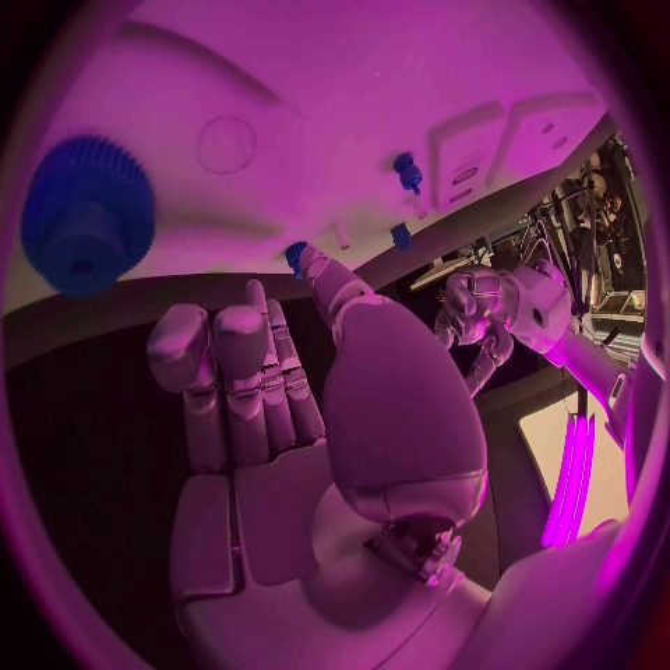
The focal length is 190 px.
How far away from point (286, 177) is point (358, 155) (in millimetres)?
40

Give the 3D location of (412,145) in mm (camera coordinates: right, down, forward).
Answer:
(50, -92, 85)

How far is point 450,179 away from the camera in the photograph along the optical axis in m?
0.11

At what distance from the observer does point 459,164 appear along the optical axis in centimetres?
9.5

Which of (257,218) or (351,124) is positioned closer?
(351,124)

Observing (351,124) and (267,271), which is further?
(267,271)

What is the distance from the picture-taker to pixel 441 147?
79 millimetres

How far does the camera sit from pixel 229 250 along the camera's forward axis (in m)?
0.12

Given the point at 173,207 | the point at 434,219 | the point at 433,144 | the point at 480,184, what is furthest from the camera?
the point at 434,219

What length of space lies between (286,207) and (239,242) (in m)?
0.04

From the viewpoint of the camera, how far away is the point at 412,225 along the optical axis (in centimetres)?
21.0

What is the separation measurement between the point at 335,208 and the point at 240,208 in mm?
69

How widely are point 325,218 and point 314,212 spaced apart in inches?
0.59

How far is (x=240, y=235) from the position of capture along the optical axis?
0.11 metres

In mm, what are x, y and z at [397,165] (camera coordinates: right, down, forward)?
(43, -88, 98)

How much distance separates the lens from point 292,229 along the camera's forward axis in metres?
0.13

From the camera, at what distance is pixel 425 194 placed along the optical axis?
14.4 cm

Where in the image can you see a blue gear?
[88,212]
